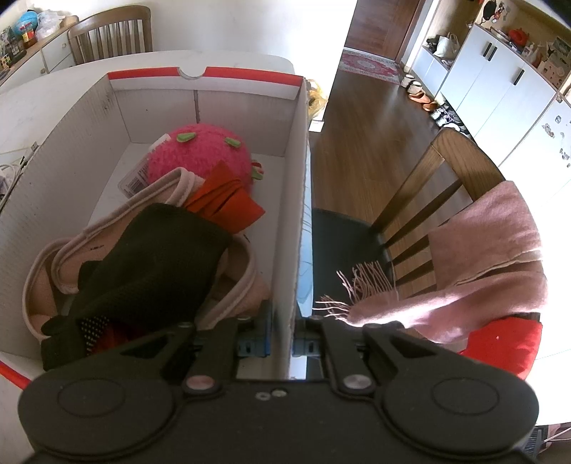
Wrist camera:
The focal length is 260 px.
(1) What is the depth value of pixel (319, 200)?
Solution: Approx. 48.6 in
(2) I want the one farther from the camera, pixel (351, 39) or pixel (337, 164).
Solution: Pixel (351, 39)
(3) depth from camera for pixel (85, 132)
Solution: Approx. 7.8 in
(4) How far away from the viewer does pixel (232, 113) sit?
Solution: Approx. 10.6 in
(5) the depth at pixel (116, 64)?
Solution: Approx. 15.8 in
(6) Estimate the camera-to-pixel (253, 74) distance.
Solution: Approx. 9.0 in
